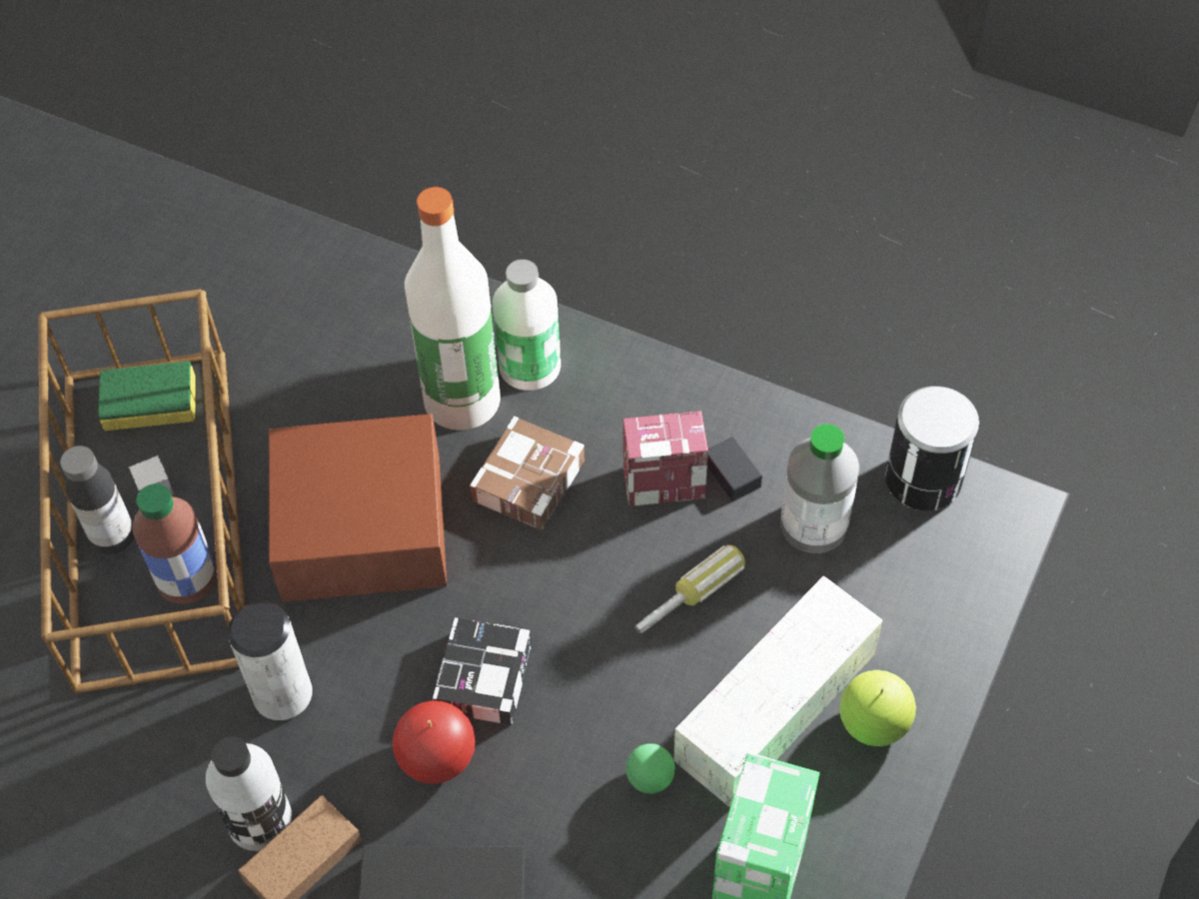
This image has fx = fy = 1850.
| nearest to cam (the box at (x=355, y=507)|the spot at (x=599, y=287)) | box at (x=355, y=507) |
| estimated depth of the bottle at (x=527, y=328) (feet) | 6 |
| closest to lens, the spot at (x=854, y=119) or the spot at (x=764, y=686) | spot at (x=764, y=686) |
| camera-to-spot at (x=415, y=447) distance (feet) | 6 |
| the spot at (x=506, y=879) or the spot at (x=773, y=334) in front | spot at (x=506, y=879) |
